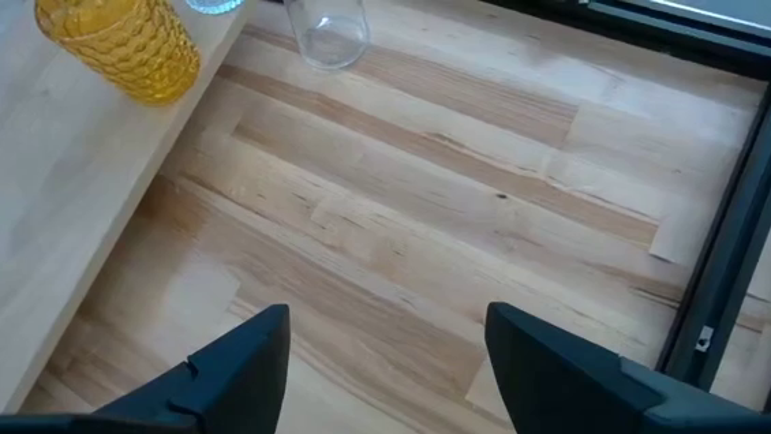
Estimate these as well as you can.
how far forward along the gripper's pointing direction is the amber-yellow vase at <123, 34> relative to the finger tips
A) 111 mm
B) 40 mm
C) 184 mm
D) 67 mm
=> C)
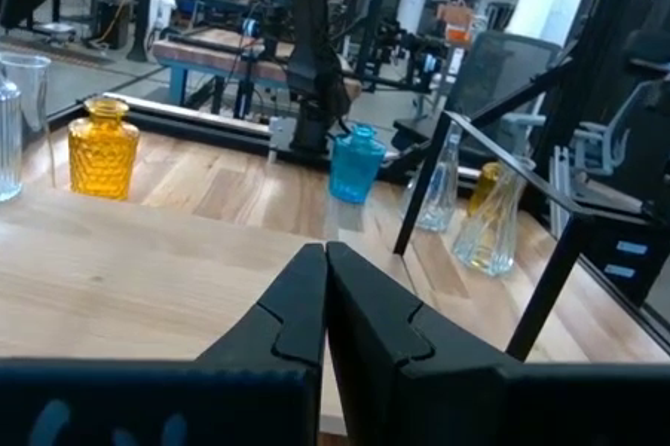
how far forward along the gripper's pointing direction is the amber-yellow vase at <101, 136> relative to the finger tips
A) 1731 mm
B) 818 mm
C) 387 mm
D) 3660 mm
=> C)
